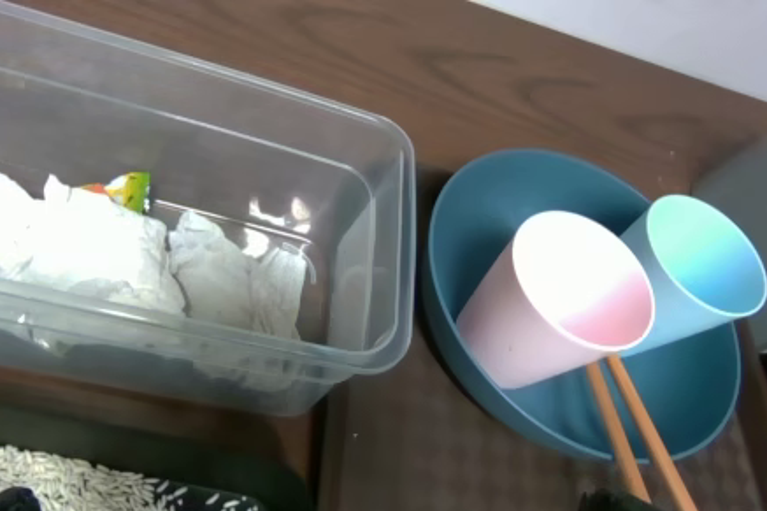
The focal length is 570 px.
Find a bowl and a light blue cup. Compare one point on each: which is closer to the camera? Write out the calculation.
Bowl: pixel (518, 183), depth ≈ 37.6 cm
Light blue cup: pixel (697, 253), depth ≈ 33.2 cm
Comparison: 33.2 < 37.6
Answer: light blue cup
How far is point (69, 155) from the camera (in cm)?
30.8
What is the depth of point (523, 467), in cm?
31.4
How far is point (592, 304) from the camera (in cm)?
29.8
